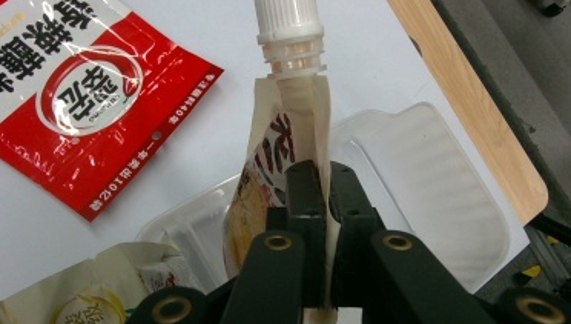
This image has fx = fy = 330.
Tell me if the spot at (304, 71) is nearer to the camera than 200 millimetres. (Y/N)
Y

How much further away from here is the spot at (487, 131) than the spot at (432, 145) (mm)? No need to be exact. Say it as you would aloud.
One hundred forty-three millimetres

What's the camera's distance to the spot at (45, 232) (mm)? No need to be exact. Say it as you would aloud.
Two hundred thirty-five millimetres

Measure how much further back the spot at (537, 155) is relative to the spot at (227, 177). Answer in mm. No need to be exact. Say it as you would aloud.
Nine hundred fifty-one millimetres

Depth to the spot at (525, 145), please. Answer in mm. No need to be exact. Say it as you would aloud.
One thousand two hundred twenty-nine millimetres

Distance, the spot at (525, 145) to the spot at (487, 131) (mm)? No need to be exact. Say it as you would aloud.
One thousand fifty-one millimetres

How far does the spot at (45, 232) sit from the spot at (227, 177) (mm)? No need to be exact. Say it as you would aloud.
One hundred thirty-five millimetres

Distance, the spot at (432, 145) to the spot at (304, 71) (mm)? No need to be exact. Say it as you would aloud.
Two hundred three millimetres

